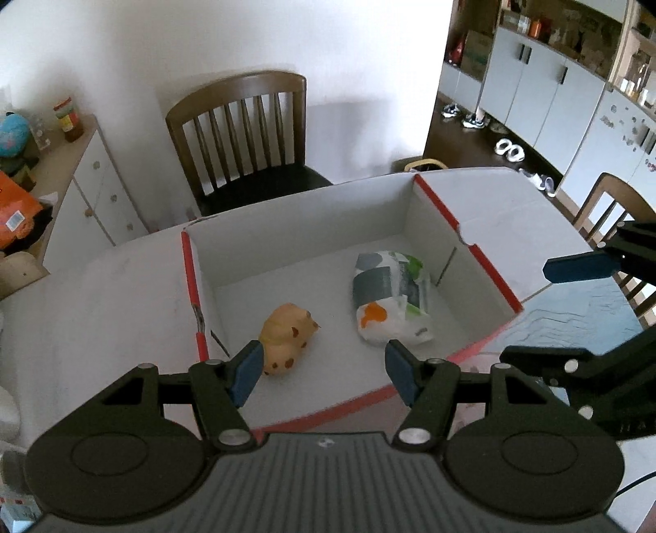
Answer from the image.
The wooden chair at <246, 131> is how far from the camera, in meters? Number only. 0.923
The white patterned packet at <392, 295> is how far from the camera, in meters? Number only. 0.319
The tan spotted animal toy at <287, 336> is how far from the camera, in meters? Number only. 0.294
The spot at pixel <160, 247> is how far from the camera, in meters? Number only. 0.416
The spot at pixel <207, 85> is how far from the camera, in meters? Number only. 0.783
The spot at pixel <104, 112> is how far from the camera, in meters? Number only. 0.682
